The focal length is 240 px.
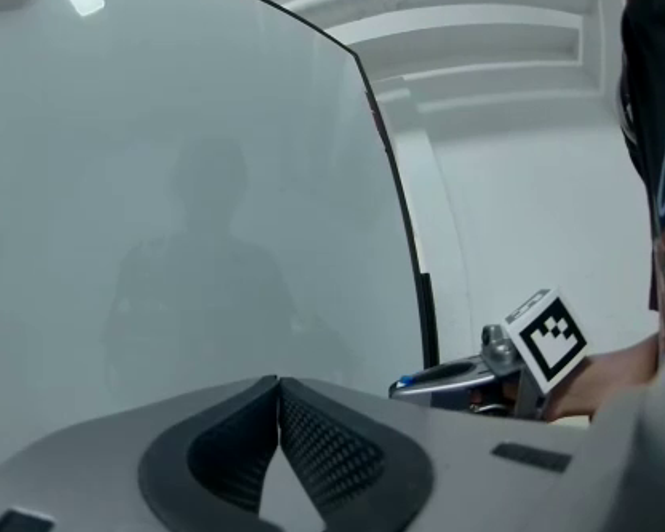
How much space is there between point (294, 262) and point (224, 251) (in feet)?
0.250

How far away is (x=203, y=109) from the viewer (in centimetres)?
20.2

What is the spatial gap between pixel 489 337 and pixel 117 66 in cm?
48.2

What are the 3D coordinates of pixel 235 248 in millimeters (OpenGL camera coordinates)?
(-86, 16, -203)

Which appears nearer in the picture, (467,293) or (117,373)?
(117,373)

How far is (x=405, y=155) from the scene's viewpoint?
2.435 ft

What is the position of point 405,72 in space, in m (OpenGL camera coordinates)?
(0.334, 0.779, -0.836)

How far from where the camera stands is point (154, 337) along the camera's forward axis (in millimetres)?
142

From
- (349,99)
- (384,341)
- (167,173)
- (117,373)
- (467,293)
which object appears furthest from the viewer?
(467,293)

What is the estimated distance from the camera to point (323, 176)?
0.308 m

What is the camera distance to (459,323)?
652 millimetres

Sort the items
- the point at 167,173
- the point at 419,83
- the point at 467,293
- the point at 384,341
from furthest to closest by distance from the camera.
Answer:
the point at 419,83 → the point at 467,293 → the point at 384,341 → the point at 167,173

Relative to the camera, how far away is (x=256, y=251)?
21.7 cm

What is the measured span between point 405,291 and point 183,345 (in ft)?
1.075

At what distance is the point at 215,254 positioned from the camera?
0.616 feet

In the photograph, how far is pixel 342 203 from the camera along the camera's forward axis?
1.059 ft

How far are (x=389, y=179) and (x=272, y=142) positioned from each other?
24.8cm

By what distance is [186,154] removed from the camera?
182mm

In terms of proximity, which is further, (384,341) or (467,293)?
(467,293)

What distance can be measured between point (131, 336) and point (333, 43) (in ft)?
2.256

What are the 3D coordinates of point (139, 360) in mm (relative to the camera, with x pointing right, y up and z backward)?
(-134, -71, -132)

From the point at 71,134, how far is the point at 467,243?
87.3 centimetres
